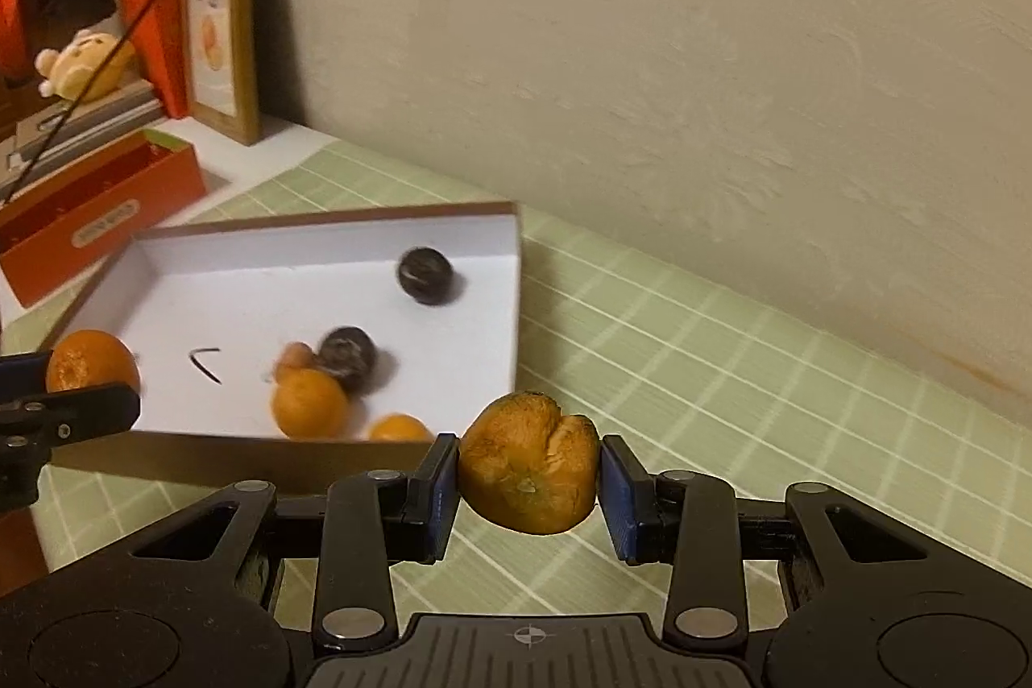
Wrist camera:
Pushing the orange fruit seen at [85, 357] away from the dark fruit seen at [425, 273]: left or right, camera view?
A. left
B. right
A
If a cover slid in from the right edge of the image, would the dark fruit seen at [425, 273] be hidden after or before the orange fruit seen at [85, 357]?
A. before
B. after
A
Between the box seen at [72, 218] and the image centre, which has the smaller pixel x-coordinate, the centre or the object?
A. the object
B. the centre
A
